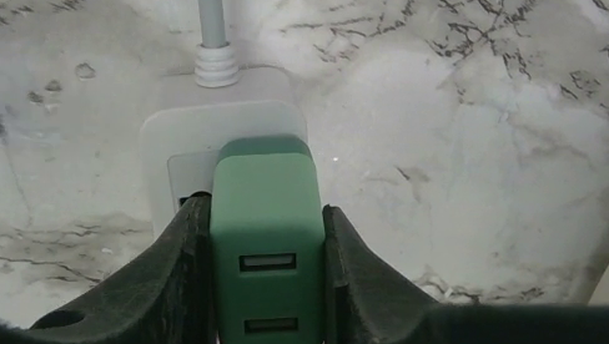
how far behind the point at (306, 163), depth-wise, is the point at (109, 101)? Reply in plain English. Just about 0.041 meters.
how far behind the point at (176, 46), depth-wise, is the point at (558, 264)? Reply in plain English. Just about 0.063 meters.
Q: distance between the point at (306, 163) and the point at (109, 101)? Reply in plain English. It comes to 0.081 meters.
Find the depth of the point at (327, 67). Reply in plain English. I'd say 0.187 meters.
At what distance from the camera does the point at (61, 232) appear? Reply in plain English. 0.198 meters.
